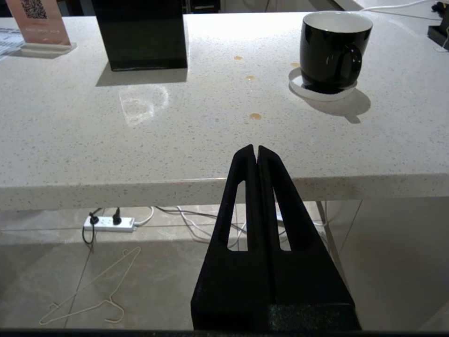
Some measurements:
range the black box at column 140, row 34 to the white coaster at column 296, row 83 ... 261 mm
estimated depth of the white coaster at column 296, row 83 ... 479 mm
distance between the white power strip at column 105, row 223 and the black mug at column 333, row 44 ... 1210 mm
